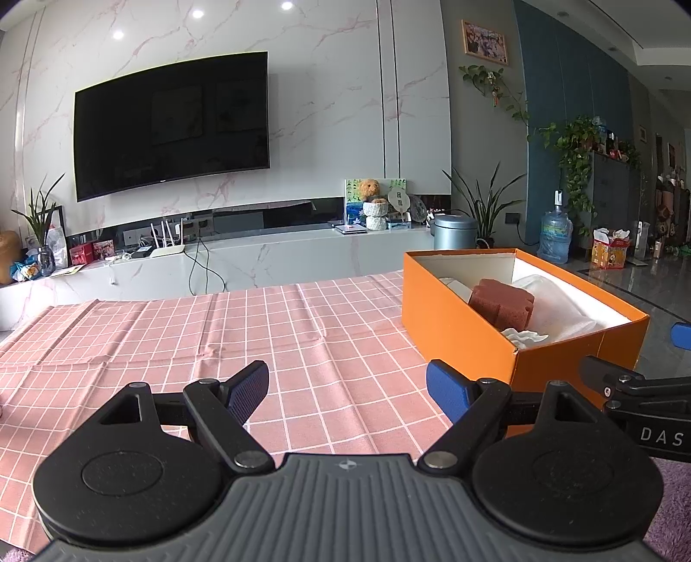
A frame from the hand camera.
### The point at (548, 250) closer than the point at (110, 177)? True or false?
False.

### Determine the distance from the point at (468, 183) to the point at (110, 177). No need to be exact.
My estimate is 7 ft.

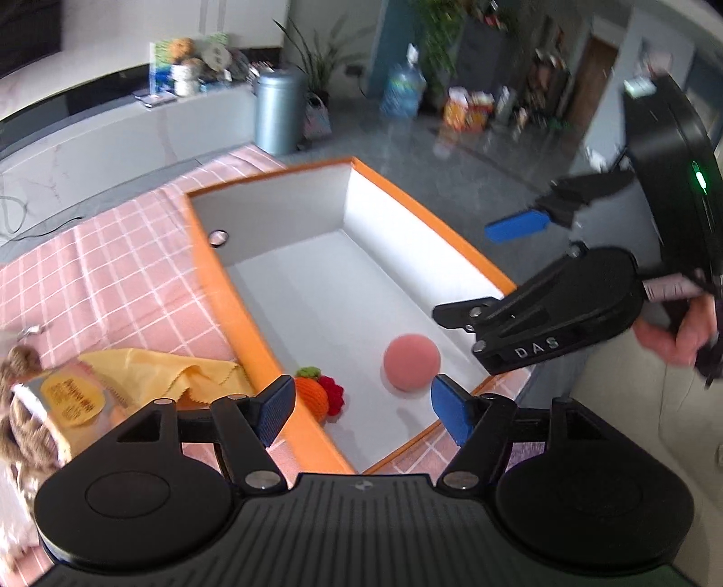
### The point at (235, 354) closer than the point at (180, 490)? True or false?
False.

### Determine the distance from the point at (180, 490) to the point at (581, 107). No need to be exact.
My estimate is 21 ft.

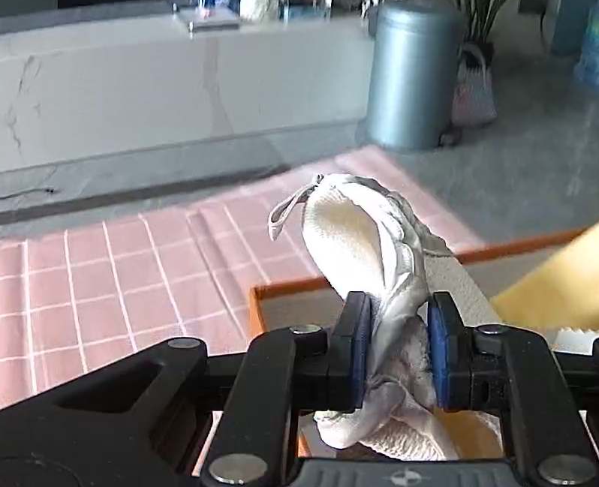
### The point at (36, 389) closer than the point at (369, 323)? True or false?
False.

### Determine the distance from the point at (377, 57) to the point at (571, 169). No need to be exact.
My estimate is 2 ft.

